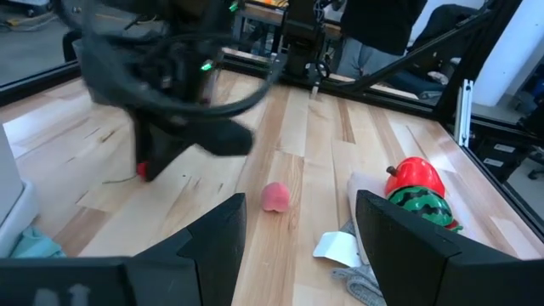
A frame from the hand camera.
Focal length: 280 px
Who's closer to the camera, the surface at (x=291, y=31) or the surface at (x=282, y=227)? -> the surface at (x=282, y=227)
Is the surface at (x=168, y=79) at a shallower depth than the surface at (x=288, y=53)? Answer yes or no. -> yes
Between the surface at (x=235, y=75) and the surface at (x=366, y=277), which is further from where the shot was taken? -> the surface at (x=235, y=75)
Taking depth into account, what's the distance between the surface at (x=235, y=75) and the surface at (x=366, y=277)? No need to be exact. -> 528 millimeters
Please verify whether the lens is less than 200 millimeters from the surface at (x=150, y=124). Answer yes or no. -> no
